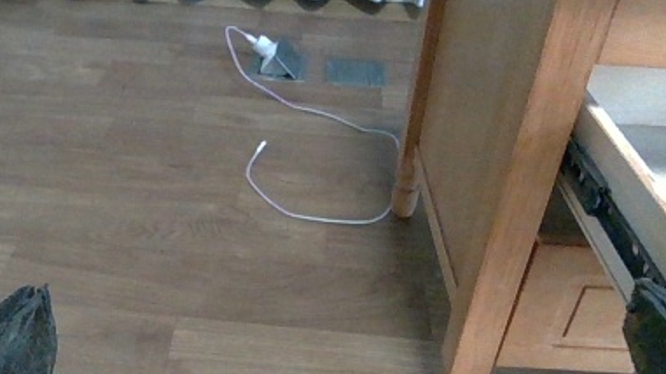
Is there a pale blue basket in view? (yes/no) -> no
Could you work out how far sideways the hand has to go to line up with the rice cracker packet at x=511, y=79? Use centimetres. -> I don't see the rice cracker packet anywhere in the frame.
